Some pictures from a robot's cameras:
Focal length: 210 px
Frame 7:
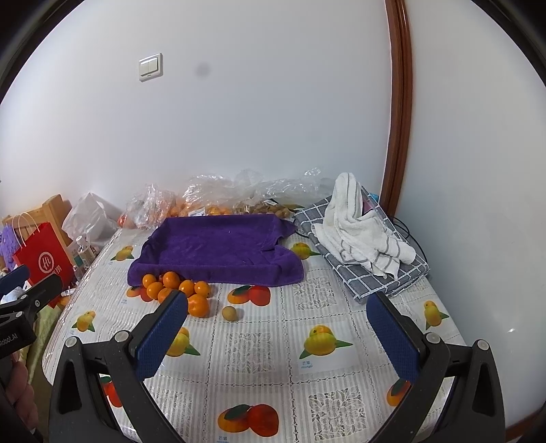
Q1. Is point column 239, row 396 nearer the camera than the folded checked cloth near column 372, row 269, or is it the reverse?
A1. point column 239, row 396

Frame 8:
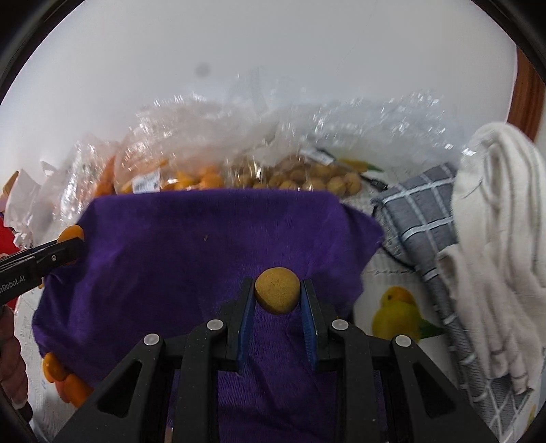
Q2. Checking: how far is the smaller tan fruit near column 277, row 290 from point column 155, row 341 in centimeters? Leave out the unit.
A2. 6.6

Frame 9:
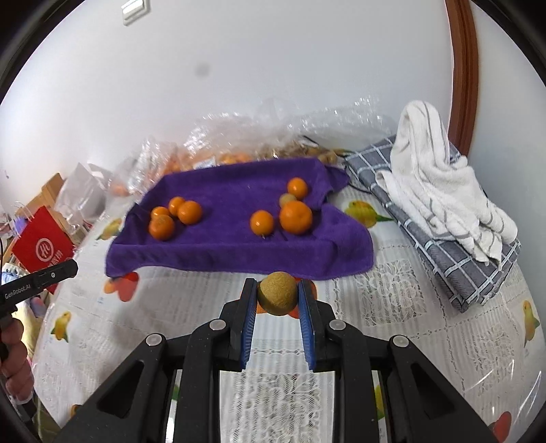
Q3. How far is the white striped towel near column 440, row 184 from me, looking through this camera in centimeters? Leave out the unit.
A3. 20.6

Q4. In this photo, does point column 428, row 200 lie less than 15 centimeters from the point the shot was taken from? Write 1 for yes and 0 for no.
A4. 0

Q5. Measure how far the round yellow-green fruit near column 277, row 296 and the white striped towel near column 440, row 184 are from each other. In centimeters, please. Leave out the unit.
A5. 25.2

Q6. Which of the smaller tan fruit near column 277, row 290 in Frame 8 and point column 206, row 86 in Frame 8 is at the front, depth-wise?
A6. smaller tan fruit near column 277, row 290 in Frame 8

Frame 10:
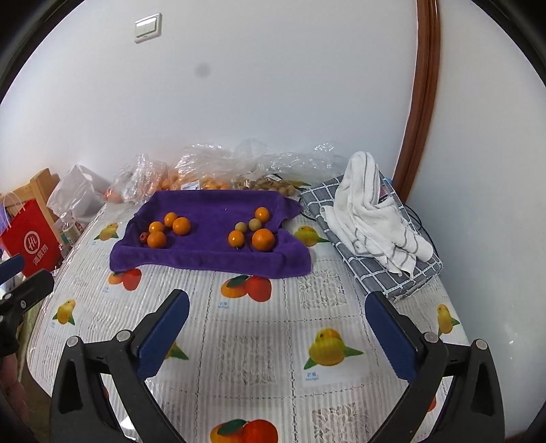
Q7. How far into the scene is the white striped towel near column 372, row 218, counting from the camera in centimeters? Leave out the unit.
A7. 36.0

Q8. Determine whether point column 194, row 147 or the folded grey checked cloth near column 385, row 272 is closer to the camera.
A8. folded grey checked cloth near column 385, row 272

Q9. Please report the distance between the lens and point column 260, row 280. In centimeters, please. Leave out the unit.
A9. 34.9

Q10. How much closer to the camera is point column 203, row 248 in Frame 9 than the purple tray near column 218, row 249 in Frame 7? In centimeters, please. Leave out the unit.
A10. 26.5

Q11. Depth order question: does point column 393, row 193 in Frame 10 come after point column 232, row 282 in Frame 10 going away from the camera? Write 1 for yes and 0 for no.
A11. 1

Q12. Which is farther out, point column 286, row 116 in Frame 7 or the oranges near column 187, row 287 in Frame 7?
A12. point column 286, row 116 in Frame 7

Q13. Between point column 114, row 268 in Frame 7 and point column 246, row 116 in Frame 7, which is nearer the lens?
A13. point column 114, row 268 in Frame 7

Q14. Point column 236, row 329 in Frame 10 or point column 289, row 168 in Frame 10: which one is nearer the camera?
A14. point column 236, row 329 in Frame 10

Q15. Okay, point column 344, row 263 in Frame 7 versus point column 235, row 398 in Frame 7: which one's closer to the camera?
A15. point column 235, row 398 in Frame 7

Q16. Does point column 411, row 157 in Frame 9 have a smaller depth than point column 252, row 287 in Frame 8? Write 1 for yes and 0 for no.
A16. 0

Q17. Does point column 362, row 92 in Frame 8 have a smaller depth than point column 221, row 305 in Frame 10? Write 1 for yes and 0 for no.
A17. 1

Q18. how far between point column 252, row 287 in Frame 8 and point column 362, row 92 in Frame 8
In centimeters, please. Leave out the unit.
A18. 28.7

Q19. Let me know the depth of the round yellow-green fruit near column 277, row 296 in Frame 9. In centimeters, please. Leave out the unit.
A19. 10.7

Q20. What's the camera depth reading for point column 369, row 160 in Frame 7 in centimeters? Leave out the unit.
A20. 64.1

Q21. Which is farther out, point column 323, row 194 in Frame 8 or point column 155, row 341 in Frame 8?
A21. point column 323, row 194 in Frame 8

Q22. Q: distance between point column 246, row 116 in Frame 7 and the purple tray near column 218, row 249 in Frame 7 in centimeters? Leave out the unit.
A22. 39.5

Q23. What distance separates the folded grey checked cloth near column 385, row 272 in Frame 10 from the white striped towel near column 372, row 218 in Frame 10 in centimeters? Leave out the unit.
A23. 10.4

